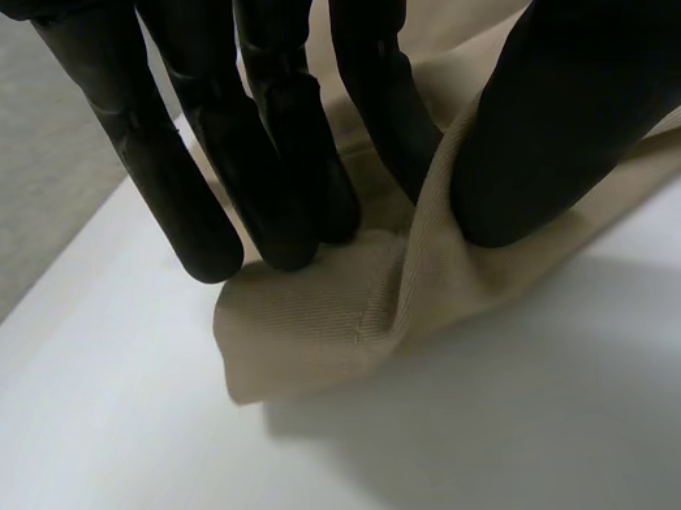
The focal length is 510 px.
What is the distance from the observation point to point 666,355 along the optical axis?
0.561 feet

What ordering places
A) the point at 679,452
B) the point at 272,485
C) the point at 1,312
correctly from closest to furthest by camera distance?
the point at 679,452, the point at 272,485, the point at 1,312

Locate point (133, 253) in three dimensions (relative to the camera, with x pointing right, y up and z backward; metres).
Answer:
(-0.167, 0.001, -0.413)

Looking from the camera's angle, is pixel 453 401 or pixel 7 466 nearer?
pixel 453 401

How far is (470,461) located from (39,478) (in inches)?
10.15

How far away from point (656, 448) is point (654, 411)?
0.039ft

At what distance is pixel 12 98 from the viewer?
0.459 metres

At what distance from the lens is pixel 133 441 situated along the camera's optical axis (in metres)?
0.275

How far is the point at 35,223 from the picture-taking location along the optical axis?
1.580 feet

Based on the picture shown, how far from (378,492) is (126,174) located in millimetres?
443

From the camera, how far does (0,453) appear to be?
33.4cm

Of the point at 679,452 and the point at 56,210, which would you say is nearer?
the point at 679,452

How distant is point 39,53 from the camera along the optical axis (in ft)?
1.533

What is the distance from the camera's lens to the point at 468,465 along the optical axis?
0.592ft

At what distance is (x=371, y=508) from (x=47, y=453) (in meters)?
0.227

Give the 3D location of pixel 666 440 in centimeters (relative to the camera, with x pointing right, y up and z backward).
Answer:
(10.2, -5.8, -15.6)

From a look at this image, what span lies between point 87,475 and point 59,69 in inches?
14.78

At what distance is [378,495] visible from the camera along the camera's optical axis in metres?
0.190

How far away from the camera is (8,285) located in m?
0.472

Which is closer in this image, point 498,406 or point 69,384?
point 498,406

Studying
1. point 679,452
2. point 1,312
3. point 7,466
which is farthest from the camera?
point 1,312

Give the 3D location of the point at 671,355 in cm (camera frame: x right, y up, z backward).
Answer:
(11.3, -3.4, -17.0)

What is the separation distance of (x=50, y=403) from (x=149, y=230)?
15.2 centimetres
